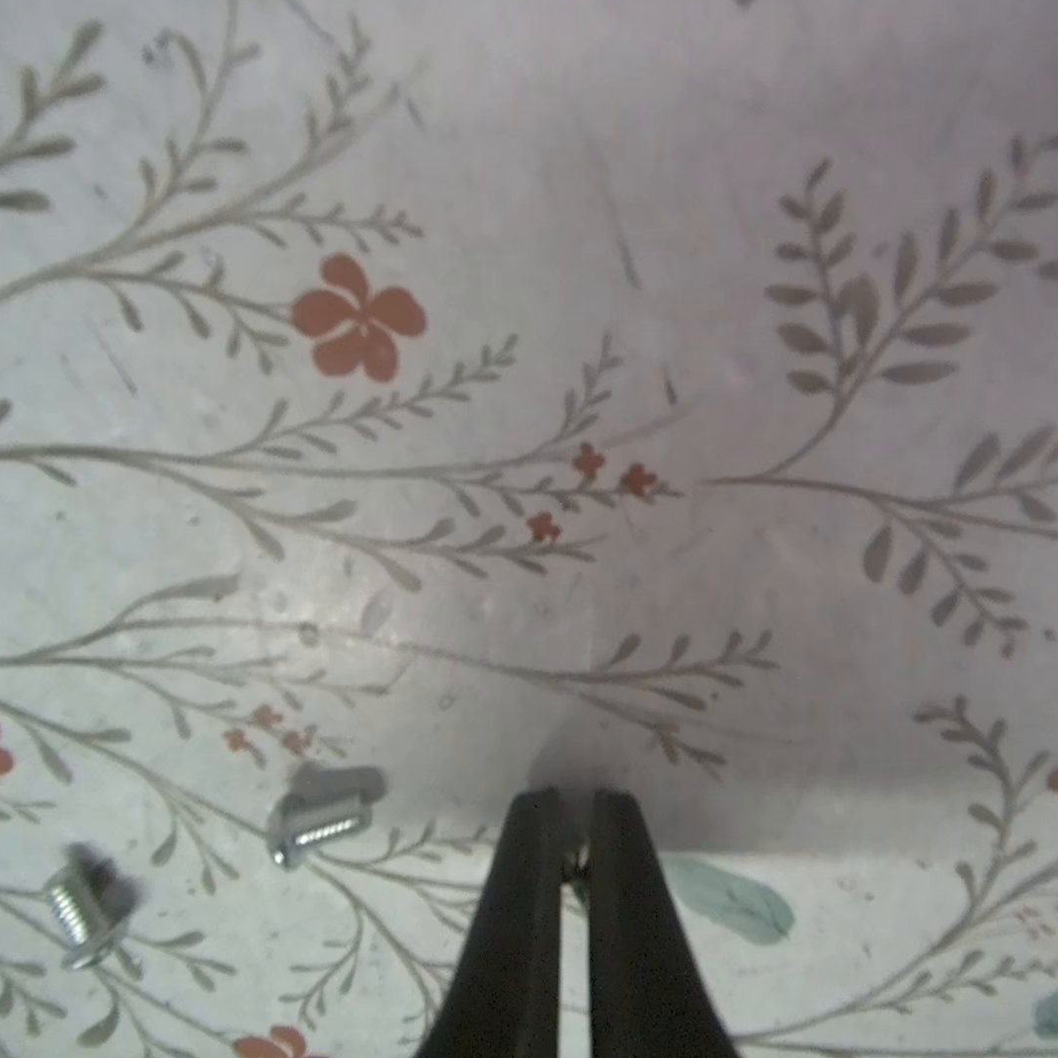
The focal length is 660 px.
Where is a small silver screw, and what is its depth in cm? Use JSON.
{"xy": [83, 921], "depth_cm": 10.2}
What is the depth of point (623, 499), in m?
0.08
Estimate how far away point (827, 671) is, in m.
0.09
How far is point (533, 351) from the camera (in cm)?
7.8
